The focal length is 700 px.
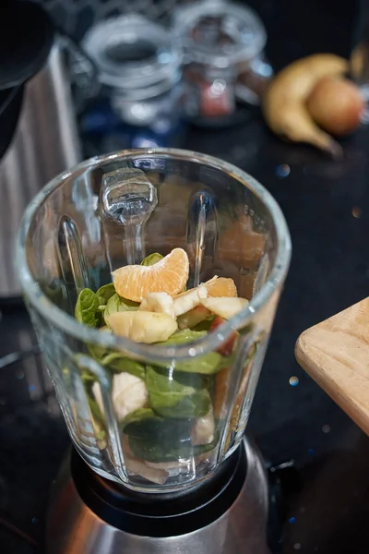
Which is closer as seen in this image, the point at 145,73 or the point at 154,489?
the point at 154,489

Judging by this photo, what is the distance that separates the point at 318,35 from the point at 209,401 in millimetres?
750

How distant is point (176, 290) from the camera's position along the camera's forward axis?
0.41 meters

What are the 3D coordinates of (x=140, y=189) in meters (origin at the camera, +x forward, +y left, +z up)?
(0.44, 0.03, 0.05)

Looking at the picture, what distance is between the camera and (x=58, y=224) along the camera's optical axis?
1.41 ft

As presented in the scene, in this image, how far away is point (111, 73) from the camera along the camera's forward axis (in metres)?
0.81

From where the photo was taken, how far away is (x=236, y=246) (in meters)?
0.45

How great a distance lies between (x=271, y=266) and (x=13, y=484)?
313mm

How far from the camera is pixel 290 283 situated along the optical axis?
2.39ft

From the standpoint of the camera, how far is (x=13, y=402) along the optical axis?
611 mm

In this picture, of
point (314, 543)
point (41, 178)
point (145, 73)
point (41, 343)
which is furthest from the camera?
point (145, 73)

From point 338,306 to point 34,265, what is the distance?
0.40 meters

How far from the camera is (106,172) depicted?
1.41 ft

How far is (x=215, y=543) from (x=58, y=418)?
224 millimetres

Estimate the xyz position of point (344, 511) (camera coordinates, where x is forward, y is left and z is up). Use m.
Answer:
(0.54, -0.12, -0.18)

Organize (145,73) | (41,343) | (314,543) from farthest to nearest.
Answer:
(145,73) > (314,543) > (41,343)

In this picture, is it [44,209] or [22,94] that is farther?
[22,94]

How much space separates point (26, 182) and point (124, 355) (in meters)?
0.38

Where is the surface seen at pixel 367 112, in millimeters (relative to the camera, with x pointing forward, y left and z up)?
(922, -241, 217)

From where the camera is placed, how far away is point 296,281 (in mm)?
731

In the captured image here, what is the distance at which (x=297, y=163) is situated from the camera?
0.86 metres

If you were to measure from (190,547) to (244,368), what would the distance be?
0.39ft

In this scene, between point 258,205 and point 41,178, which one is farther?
point 41,178
